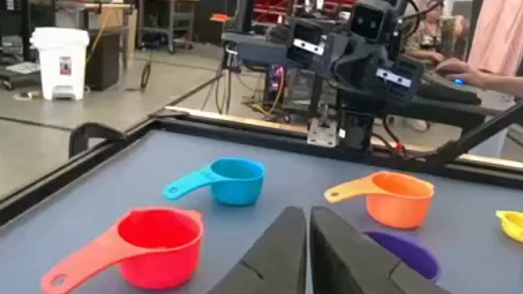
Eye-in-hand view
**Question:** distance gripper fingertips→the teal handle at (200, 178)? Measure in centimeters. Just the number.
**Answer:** 42.0

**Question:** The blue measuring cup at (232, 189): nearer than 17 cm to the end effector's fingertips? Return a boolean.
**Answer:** False

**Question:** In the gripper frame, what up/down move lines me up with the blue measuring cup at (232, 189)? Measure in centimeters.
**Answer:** down 17.3

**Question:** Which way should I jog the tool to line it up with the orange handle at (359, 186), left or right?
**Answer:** right

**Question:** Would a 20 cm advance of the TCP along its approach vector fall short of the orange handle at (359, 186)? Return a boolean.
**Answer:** True

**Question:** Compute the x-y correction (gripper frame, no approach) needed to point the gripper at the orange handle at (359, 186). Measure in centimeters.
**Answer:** right 9.8 / down 16.9

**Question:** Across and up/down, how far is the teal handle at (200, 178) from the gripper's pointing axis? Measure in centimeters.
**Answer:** left 9.2 / down 15.5

